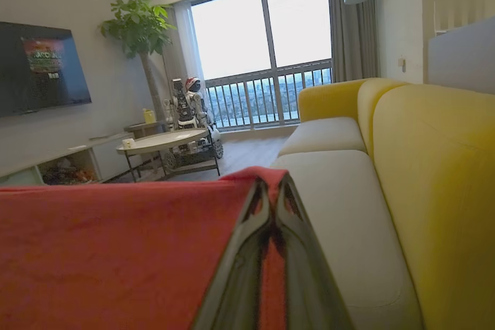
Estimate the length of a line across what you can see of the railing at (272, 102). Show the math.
Physical size ≈ 81.4 cm
Endpoints: (267, 70), (276, 124)
Size in the image = sqrt((276 - 267)^2 + (124 - 70)^2) = 55 px
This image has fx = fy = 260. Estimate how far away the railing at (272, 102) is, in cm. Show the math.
Depth = focal length * physical size / size in the image = 260 * 81.4 / 55 = 384.8 cm
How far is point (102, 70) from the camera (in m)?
2.899
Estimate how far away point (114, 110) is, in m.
3.008
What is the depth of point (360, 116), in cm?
211.3
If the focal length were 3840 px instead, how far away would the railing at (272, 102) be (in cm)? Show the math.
Depth = focal length * physical size / size in the image = 3840 * 81.4 / 55 = 5683.2 cm
